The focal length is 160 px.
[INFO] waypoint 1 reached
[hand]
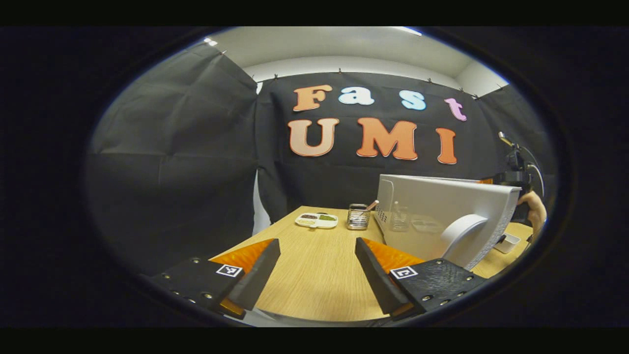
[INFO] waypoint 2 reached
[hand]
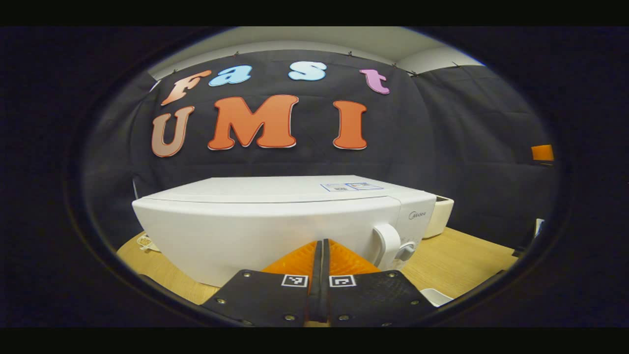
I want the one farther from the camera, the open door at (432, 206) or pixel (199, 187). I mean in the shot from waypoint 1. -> pixel (199, 187)
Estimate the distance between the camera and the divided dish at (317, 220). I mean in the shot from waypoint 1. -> 62.3 cm
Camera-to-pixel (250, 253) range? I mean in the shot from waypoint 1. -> 11.4 cm
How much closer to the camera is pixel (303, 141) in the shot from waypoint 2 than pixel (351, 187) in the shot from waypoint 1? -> 30.0 cm
